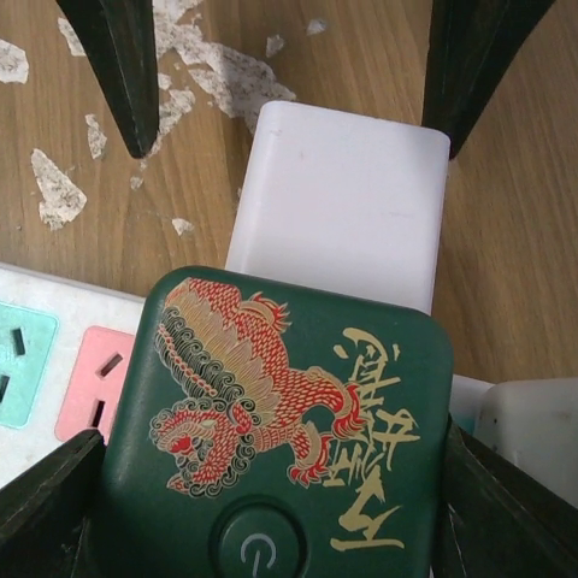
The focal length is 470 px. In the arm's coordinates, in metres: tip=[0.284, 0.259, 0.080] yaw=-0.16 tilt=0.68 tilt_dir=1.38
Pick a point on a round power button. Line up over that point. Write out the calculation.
Round power button: pixel (255, 553)
Where the gripper would land: (265, 452)
Offset right in the image ~ -0.002 m
Offset up in the image ~ -0.011 m
Image right, in the arm's axes = (cos(yaw), sin(yaw)) = (cos(-0.16), sin(-0.16)) = (0.987, -0.159)
Image up, in the arm's axes = (-sin(yaw), cos(yaw)) = (0.159, 0.987)
Move = offset right * image right + offset up * image up = -0.002 * (0.987, -0.159) + (-0.011) * (0.159, 0.987) = (-0.004, -0.011) m
Target = tip + move = (0.284, 0.259) + (-0.004, -0.011) = (0.280, 0.248) m
Length of the move = sqrt((-0.004)**2 + (-0.011)**2) = 0.012 m
Lined up before moving (within 0.02 m)? 0.012 < 0.02, so yes
